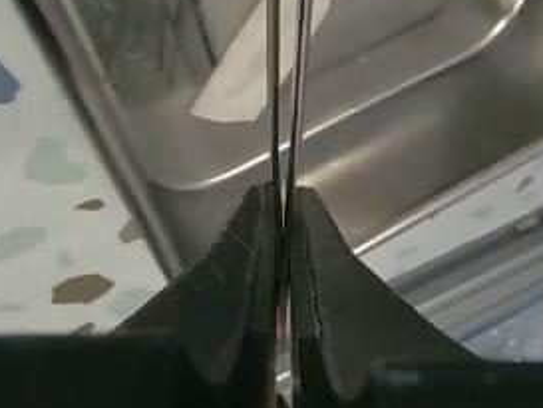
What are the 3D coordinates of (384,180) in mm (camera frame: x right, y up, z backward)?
(37, 8, -253)

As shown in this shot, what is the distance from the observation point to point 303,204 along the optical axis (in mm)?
135

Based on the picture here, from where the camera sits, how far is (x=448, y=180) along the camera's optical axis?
250mm

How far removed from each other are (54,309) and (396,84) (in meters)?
0.138

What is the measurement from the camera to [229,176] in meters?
0.258

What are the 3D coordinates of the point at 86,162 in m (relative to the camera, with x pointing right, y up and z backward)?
(-0.053, 0.012, -0.226)

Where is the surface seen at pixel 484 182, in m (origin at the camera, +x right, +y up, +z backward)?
(0.068, 0.007, -0.250)

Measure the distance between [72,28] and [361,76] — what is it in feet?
0.336

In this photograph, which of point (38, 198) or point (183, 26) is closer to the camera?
point (183, 26)

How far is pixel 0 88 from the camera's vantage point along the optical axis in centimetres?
19.4

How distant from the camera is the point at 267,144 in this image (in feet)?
0.838

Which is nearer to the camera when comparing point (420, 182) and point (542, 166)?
point (420, 182)

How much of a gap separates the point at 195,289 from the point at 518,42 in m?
0.205

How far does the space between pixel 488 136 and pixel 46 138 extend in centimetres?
14.0

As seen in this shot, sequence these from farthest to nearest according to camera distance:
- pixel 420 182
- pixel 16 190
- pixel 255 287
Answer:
1. pixel 420 182
2. pixel 16 190
3. pixel 255 287

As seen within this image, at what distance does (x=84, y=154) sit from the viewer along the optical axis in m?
0.223

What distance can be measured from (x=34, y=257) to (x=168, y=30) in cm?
8.9

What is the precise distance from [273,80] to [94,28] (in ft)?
0.183

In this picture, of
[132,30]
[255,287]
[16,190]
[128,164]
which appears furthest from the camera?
[16,190]

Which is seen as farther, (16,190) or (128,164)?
(16,190)

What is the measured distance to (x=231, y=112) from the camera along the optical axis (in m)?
0.234

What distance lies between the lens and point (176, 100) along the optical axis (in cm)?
22.1

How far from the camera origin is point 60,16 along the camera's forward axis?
18.4 centimetres
